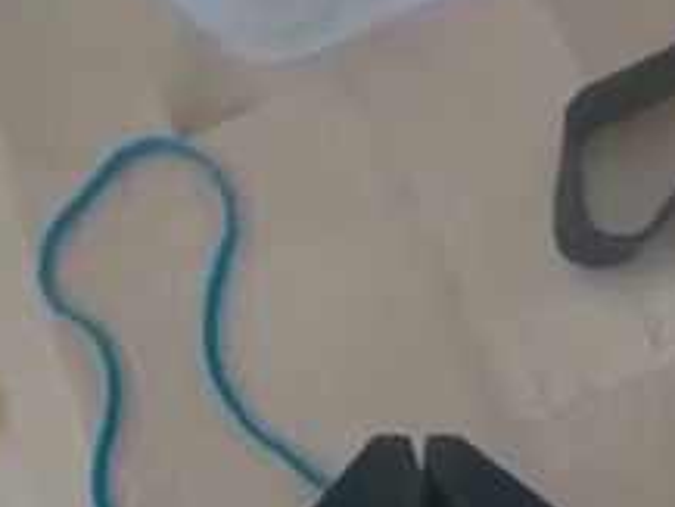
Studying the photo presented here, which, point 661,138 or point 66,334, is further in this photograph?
point 66,334

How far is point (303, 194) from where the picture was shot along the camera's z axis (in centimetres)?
24.6

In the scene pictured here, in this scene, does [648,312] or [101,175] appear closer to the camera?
[648,312]

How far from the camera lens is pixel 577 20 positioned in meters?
0.240

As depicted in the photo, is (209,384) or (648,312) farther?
(209,384)

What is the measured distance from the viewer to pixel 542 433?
8.42 inches

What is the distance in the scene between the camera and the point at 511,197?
23.1cm

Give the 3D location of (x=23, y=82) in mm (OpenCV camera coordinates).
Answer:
(-86, -46, 279)

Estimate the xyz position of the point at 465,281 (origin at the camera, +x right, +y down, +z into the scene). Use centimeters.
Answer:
(2.9, 0.7, 22.8)

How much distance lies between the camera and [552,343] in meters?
0.219

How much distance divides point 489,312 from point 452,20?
0.241 feet

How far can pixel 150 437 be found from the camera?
0.780ft

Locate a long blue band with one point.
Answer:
(153,349)

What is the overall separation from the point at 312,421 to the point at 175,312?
45 millimetres

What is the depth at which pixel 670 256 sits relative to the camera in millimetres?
218

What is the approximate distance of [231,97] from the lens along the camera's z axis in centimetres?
25.9

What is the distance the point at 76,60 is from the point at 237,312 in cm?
8.8

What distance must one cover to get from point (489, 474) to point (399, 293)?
137mm
